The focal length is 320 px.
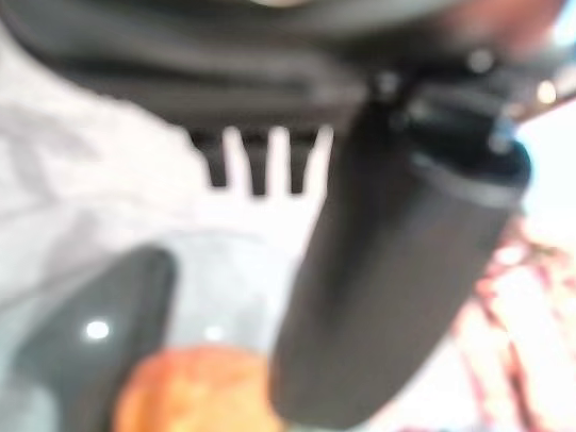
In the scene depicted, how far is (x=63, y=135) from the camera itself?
0.553 meters

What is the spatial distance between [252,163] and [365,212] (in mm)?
106

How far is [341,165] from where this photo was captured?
0.063 m

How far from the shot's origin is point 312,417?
81 millimetres

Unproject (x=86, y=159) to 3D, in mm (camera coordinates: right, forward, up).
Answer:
(-352, 563, 100)

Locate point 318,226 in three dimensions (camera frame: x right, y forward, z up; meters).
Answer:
(0.007, 0.070, -0.002)

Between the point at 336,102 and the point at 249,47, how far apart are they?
2.1cm

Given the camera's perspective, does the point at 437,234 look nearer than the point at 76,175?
Yes

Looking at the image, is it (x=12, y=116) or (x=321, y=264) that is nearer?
(x=321, y=264)

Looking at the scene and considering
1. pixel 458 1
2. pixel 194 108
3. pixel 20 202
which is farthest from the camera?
pixel 20 202

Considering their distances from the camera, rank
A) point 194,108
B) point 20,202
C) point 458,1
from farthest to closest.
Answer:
point 20,202 → point 194,108 → point 458,1

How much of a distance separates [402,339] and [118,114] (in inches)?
28.87

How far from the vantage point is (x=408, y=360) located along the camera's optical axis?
0.219 ft

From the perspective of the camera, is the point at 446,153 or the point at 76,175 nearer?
the point at 446,153

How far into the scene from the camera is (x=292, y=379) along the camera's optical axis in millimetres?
78

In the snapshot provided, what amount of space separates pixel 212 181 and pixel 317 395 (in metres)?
0.121

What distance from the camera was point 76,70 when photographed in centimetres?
5.1

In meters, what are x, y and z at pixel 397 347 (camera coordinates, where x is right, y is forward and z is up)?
(0.022, 0.065, -0.027)

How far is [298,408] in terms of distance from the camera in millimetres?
80

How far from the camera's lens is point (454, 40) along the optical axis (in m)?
0.047

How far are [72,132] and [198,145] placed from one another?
1.833ft

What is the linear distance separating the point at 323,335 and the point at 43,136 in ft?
2.090

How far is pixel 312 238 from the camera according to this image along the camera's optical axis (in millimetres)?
71
